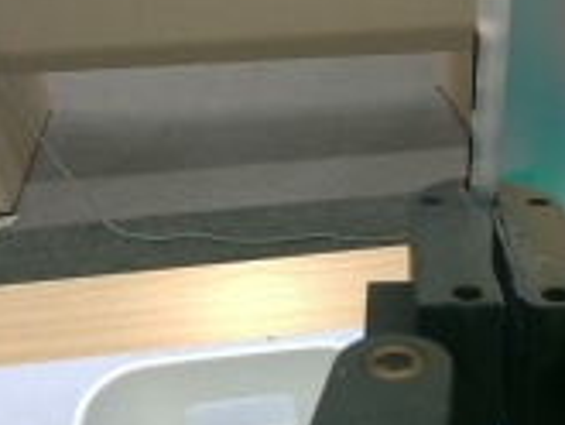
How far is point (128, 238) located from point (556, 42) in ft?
5.436

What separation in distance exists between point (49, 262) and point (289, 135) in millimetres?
785

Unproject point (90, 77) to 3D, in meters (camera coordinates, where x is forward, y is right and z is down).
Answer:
(2.533, -0.603, -0.439)

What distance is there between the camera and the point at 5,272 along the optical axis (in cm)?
163.1

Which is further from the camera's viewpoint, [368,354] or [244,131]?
[244,131]

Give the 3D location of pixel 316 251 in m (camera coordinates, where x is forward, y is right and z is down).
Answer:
(1.655, 0.081, 0.086)

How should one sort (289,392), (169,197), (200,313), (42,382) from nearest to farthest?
(289,392) < (42,382) < (200,313) < (169,197)

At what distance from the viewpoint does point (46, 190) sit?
6.262 ft

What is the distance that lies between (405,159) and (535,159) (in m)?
1.924

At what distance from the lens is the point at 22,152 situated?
1.983 metres

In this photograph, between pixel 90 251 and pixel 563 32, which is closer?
pixel 563 32

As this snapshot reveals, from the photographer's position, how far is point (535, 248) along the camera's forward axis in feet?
0.283

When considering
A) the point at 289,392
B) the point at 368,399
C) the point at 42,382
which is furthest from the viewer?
the point at 42,382

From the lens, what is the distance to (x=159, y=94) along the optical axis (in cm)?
241.9

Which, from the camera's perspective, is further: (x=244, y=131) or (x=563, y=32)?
(x=244, y=131)

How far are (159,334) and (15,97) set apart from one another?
1.671 m

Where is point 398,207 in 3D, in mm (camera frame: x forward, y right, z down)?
(1804, 288, -13)

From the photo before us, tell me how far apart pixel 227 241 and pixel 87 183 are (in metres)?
0.459

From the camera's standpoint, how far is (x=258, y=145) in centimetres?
211.9

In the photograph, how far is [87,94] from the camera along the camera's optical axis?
242.0 centimetres

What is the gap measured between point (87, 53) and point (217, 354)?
4.951 feet

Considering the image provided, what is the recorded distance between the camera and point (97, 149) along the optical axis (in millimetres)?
2122

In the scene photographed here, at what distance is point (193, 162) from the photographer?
2050mm
